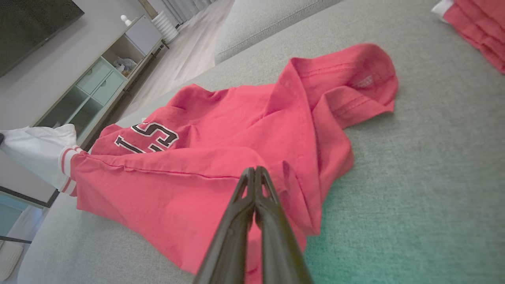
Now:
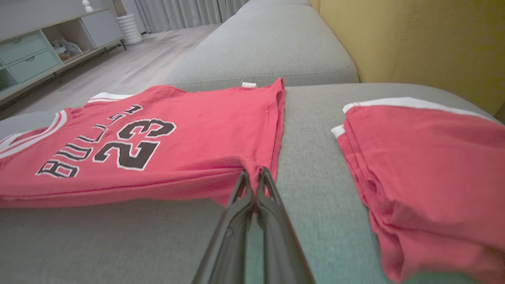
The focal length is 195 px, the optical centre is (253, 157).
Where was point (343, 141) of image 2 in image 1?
[453, 15]
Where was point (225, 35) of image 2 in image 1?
out of view
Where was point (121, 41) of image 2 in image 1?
[162, 41]
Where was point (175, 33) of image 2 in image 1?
[204, 13]
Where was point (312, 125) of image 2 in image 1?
[401, 17]
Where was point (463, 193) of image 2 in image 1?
out of view
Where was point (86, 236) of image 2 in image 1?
hidden
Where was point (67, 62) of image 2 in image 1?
[129, 76]
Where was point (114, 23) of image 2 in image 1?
[151, 27]
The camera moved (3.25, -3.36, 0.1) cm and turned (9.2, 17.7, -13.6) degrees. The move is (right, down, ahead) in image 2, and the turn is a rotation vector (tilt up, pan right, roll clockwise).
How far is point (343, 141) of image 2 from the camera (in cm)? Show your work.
Same point in image 1: (453, 15)
Lens distortion: too large to triangulate
Depth ≈ 19.7 cm
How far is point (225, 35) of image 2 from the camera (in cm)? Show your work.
Same point in image 1: out of view, so can't triangulate
Depth ≈ 72.6 cm
